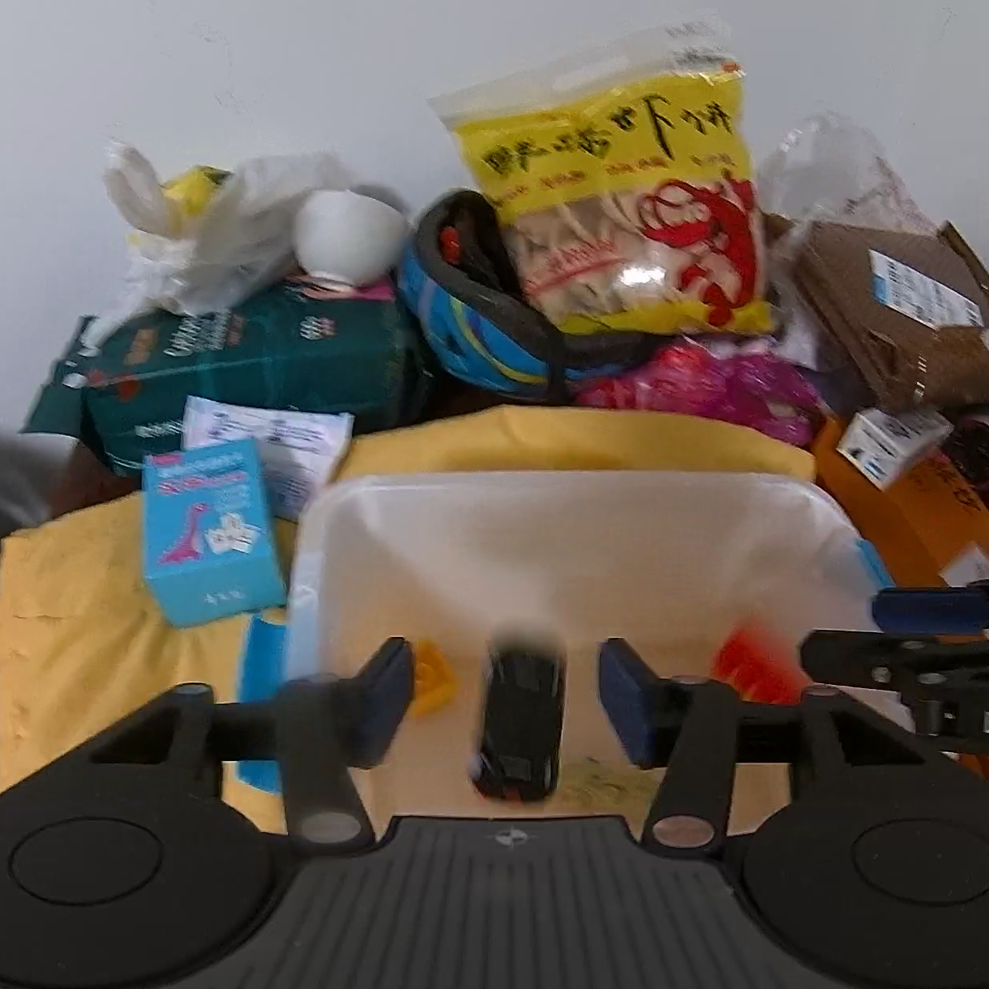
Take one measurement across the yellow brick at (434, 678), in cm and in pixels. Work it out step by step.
True size ~ 4.2 cm
Edge pixels: (432, 715), (436, 645)
Size in the image = sqrt((436 - 432)**2 + (715 - 645)**2) = 70 px
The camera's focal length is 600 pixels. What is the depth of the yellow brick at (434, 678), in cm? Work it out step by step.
Depth = focal length * true size / size in the image = 600 * 4.2 / 70 = 36.0 cm
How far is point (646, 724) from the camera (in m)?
0.102
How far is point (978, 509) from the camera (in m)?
0.393
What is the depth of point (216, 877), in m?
0.049
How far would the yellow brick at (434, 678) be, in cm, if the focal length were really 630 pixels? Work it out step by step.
Depth = focal length * true size / size in the image = 630 * 4.2 / 70 = 37.8 cm
